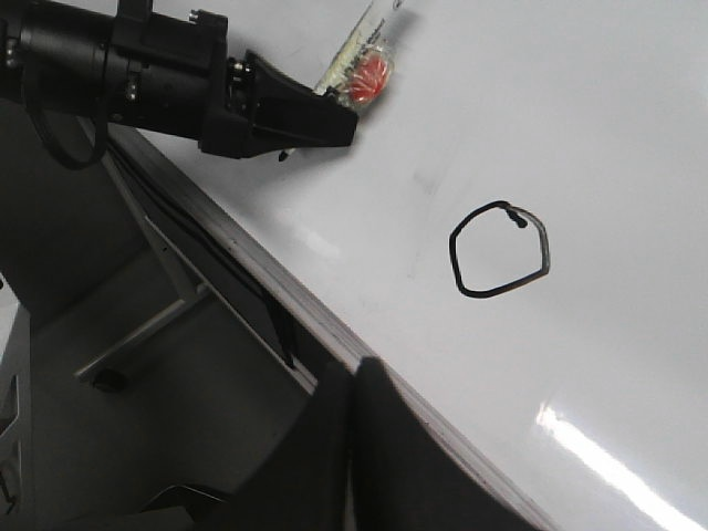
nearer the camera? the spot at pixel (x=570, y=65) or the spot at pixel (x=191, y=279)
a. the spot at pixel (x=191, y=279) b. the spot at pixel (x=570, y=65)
b. the spot at pixel (x=570, y=65)
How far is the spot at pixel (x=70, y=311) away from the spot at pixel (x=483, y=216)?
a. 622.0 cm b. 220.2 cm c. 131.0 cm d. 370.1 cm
c. 131.0 cm
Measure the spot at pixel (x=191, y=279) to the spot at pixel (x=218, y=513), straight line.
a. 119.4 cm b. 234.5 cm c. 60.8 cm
a. 119.4 cm
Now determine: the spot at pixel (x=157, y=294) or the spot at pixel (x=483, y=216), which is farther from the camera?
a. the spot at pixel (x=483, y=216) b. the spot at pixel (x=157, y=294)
b. the spot at pixel (x=157, y=294)
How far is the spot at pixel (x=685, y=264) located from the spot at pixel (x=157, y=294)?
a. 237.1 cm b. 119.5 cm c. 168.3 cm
b. 119.5 cm
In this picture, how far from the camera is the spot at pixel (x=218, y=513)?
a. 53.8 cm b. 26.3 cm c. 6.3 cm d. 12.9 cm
c. 6.3 cm
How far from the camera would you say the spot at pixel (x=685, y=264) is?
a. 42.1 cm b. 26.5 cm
b. 26.5 cm
